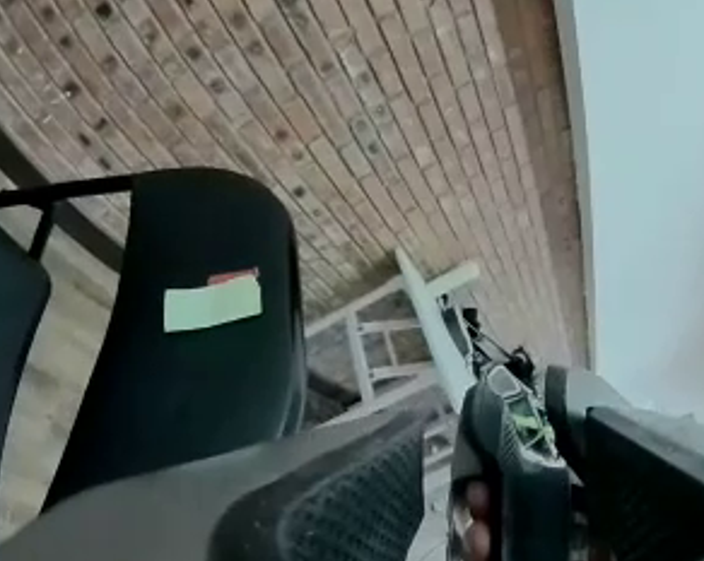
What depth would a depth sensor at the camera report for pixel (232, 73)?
Around 30.1 inches
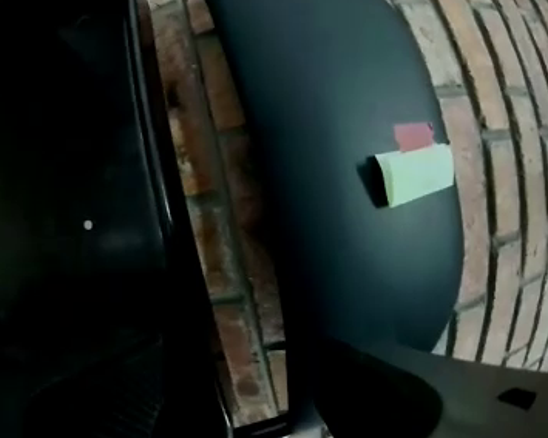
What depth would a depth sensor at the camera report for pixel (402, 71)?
Around 6.5 inches
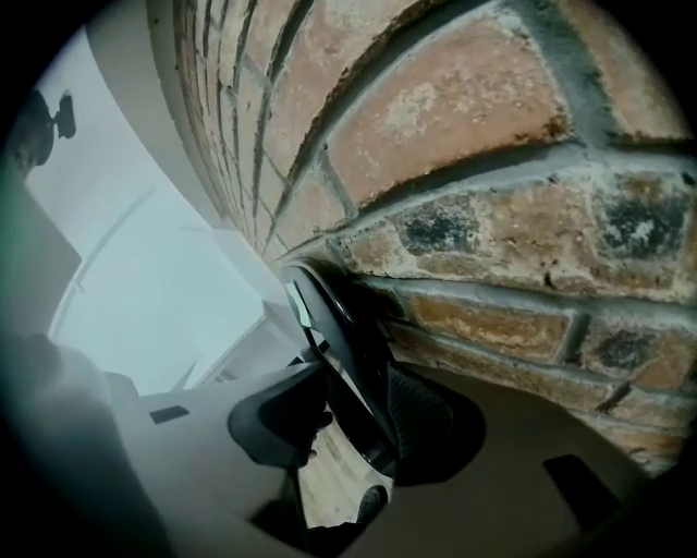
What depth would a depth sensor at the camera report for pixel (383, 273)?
Around 5.1 inches
